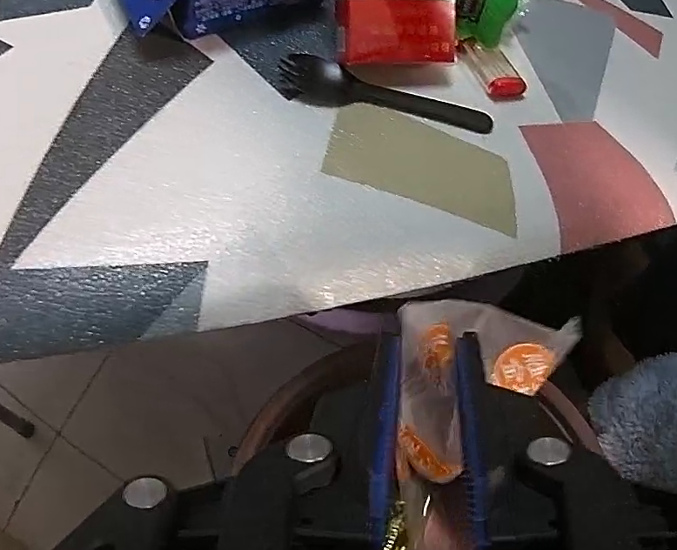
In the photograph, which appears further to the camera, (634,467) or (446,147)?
(634,467)

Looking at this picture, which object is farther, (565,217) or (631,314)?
(631,314)

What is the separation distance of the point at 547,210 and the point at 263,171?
12.7 cm

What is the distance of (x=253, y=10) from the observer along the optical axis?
245 millimetres

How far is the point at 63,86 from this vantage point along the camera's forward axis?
213 millimetres

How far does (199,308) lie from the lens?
18.5 centimetres

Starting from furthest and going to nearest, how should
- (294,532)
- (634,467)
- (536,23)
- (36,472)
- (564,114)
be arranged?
(36,472) → (634,467) → (536,23) → (564,114) → (294,532)

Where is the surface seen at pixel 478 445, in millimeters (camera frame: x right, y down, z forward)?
(22, 29, 84)

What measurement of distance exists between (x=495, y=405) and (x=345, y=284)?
0.111 meters

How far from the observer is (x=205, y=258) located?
189 mm

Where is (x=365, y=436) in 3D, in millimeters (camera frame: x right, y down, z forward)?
(4, 28, 91)

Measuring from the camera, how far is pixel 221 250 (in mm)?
192

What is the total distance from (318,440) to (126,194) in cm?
14.5

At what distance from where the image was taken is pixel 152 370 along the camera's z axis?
2.137 feet

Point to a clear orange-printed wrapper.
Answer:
(440, 396)

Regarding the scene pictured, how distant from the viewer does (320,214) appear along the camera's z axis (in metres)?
0.205

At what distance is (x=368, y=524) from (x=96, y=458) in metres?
0.625

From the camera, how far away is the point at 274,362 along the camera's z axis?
0.687 meters
